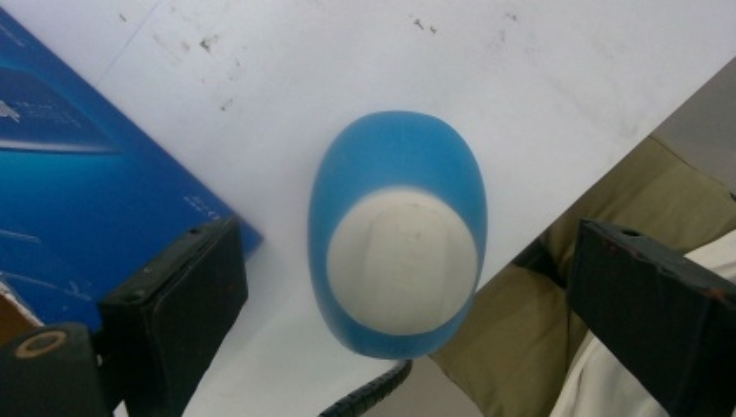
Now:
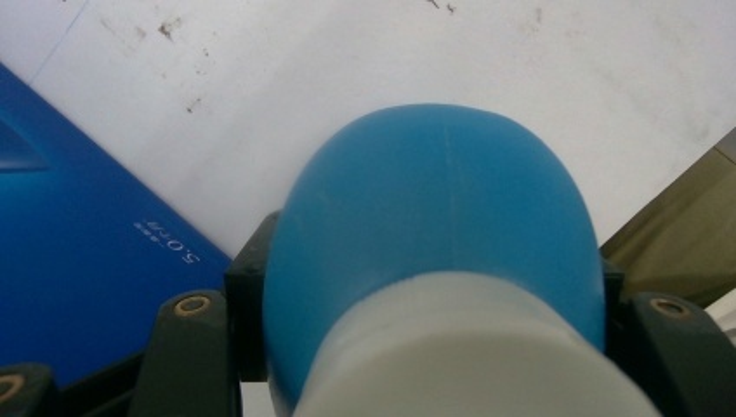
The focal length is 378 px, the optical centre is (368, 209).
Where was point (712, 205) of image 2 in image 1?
[657, 193]
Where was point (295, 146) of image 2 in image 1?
[308, 138]
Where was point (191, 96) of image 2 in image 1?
[225, 97]
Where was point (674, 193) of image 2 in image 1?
[626, 183]
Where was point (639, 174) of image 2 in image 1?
[584, 163]
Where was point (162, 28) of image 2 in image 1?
[202, 43]
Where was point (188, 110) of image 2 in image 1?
[222, 108]
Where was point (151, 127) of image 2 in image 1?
[192, 122]
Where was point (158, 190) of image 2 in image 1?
[196, 173]
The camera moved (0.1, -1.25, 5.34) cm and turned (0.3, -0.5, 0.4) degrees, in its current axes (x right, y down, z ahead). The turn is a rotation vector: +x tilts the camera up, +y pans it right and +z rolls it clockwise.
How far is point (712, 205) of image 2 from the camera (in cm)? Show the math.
In image 1: (657, 193)
Lens distortion: small
Without the rotation = (657, 193) rotated by (-0.3, 0.5, -0.4) degrees = (662, 193)
Parallax in x = 662 - 712 = -50 px
Pixels from centre = 662 - 368 = 294 px
Depth = (focal length * move right - pixels from centre * move ahead) / parallax = (378 * 0.1 - 294 * 5.34) / (-50) = (37.8 - 1569.96) / (-50) = -1532.16 / (-50) = 30.6 cm
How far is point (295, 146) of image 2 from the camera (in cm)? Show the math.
In image 1: (308, 138)
Lens distortion: small
Without the rotation = (308, 138) rotated by (-0.3, 0.5, -0.4) degrees = (311, 141)
Parallax in x = 311 - 295 = 16 px
Pixels from centre = 311 - 368 = -57 px
Depth = (focal length * move right - pixels from centre * move ahead) / parallax = (378 * 0.1 - (-57) * 5.34) / 16 = (37.8 - (-304.38)) / 16 = 342.18 / 16 = 21.4 cm
